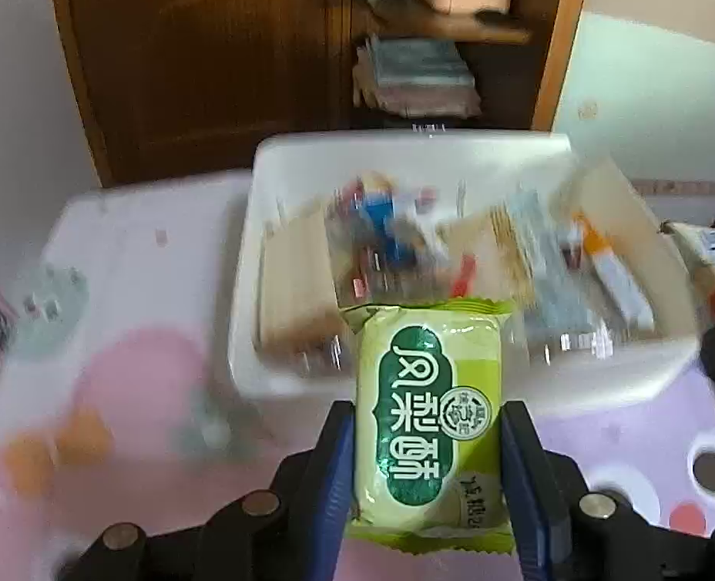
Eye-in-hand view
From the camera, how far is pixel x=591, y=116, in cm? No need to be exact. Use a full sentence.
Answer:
Measured from the camera, pixel x=591, y=116 is 90 cm away.
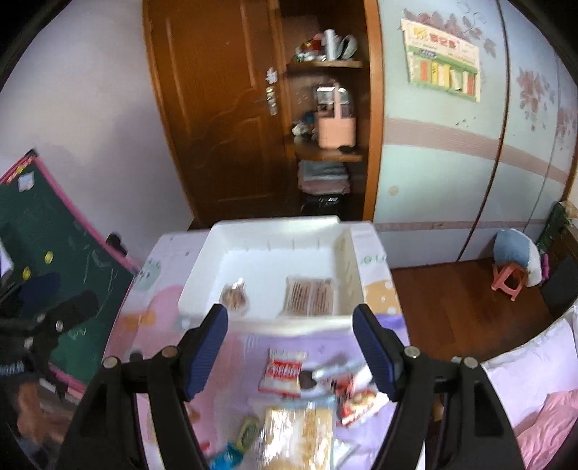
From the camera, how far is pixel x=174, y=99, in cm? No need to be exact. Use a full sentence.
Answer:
Measured from the camera, pixel x=174, y=99 is 110 cm away.
